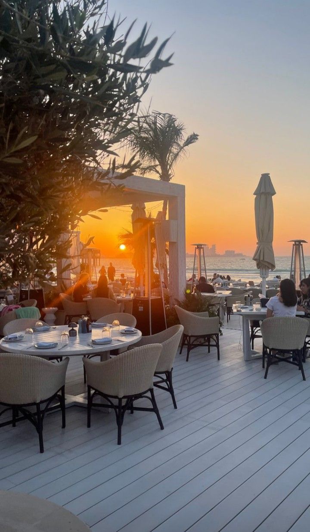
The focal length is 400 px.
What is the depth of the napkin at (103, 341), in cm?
452.7
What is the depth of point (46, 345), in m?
4.363
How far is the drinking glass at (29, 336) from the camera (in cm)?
499.2
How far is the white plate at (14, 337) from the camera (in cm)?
482.0
